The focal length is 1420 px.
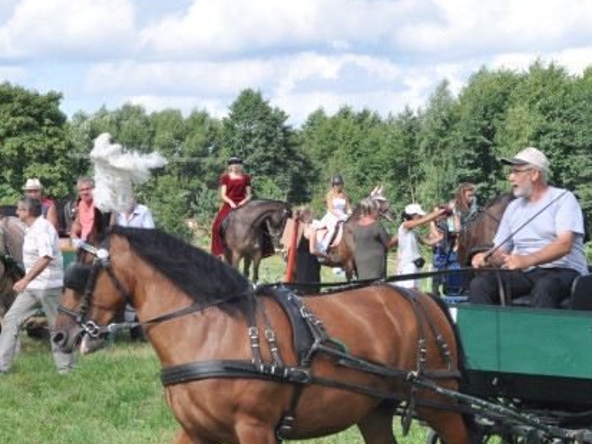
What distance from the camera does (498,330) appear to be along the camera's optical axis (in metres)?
8.40

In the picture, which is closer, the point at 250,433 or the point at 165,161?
the point at 250,433

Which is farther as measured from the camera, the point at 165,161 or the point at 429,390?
the point at 165,161

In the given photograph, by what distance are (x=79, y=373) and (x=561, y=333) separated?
8.23 m

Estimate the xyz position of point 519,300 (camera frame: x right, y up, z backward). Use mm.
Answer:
(1413, -496, -9025)

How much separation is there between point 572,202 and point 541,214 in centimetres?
22

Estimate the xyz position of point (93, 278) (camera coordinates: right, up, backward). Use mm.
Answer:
(-1116, -312, -7812)

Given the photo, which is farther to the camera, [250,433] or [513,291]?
[513,291]

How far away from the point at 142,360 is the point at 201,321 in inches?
344

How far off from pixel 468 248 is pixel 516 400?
9.44 metres

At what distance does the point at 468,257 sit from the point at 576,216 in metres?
9.07

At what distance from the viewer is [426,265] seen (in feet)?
87.5

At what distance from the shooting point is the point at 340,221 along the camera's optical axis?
22788 mm

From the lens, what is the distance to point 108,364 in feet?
52.1

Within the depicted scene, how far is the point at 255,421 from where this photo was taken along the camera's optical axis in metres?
7.71

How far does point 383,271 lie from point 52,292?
6.42 metres

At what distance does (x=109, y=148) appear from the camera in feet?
29.0

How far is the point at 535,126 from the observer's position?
80439mm

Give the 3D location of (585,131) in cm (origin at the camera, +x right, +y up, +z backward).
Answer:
(1541, 483, -7653)

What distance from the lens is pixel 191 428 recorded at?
25.4 feet

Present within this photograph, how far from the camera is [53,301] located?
15.6 meters
